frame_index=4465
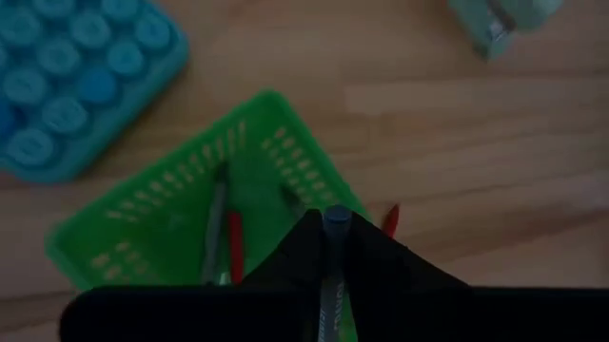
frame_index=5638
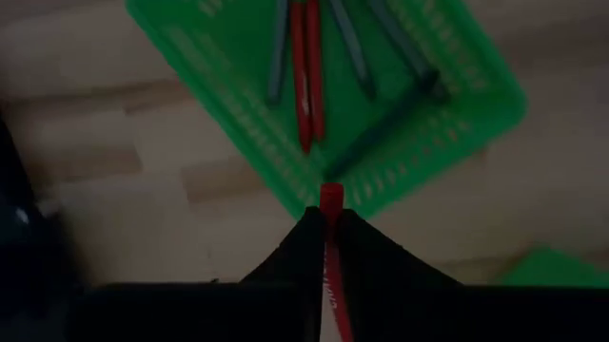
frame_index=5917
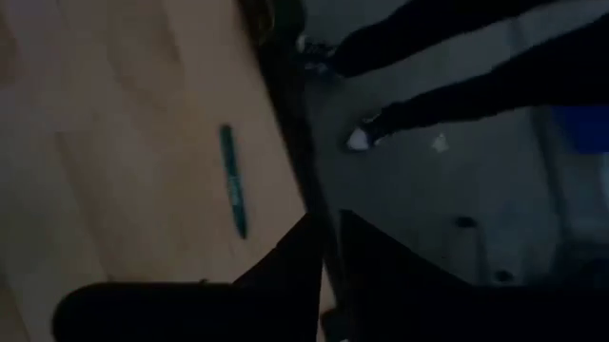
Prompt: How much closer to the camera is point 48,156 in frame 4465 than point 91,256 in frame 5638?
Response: 11.3 cm

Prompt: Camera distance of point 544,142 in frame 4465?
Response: 27.8 cm

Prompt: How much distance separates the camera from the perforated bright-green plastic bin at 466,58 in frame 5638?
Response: 13.6 cm

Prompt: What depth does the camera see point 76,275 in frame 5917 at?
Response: 20.3 cm

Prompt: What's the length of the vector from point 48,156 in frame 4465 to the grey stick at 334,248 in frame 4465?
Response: 14.0 cm

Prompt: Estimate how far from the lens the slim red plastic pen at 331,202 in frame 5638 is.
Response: 10.3 cm

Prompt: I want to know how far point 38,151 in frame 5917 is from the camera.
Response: 20.0 cm

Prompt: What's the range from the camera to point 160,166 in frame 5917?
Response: 23.0 cm

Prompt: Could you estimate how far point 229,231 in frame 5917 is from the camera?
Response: 24.7 cm

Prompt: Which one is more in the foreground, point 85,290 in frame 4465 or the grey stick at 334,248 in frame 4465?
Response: the grey stick at 334,248 in frame 4465

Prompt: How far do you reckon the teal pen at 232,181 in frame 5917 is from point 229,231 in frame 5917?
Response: 4.1 cm

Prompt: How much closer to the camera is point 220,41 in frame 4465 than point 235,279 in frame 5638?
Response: 4.4 cm

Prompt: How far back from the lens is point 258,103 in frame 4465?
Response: 14.2 cm

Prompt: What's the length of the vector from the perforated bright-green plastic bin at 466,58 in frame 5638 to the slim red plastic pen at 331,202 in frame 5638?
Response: 9.4 cm

